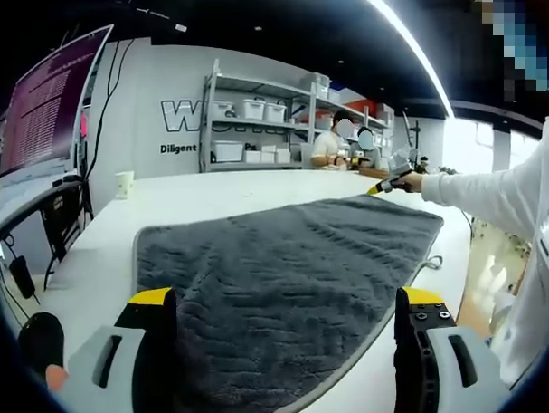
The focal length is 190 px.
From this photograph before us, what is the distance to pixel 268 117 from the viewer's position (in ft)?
7.567

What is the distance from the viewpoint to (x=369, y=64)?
2.552 m

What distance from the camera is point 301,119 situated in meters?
3.278

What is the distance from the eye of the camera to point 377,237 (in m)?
0.317

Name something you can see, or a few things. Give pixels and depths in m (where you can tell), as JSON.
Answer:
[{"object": "white table", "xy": [216, 194], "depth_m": 0.588}, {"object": "dark grey towel", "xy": [288, 262], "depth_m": 0.242}, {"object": "monitor", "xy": [44, 108]}, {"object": "paper cup", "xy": [124, 183], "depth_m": 0.479}]

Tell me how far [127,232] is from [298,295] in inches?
12.96

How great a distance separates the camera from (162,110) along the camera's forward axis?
2066 millimetres

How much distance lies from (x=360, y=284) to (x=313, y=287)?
0.190 feet

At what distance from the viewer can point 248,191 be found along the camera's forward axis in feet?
2.105

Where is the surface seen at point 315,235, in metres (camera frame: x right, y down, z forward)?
(0.069, 0.050, 0.320)

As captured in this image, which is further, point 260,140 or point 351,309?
point 260,140

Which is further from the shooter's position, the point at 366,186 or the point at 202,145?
the point at 202,145

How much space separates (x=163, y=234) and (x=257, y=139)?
2938mm

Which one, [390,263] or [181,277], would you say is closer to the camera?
[181,277]

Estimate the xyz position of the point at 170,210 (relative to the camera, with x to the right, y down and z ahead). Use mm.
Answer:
(-254, 10, 418)

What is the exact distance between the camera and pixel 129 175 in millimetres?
493

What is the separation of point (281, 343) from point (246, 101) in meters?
2.375

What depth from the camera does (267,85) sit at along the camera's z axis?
224.4 cm
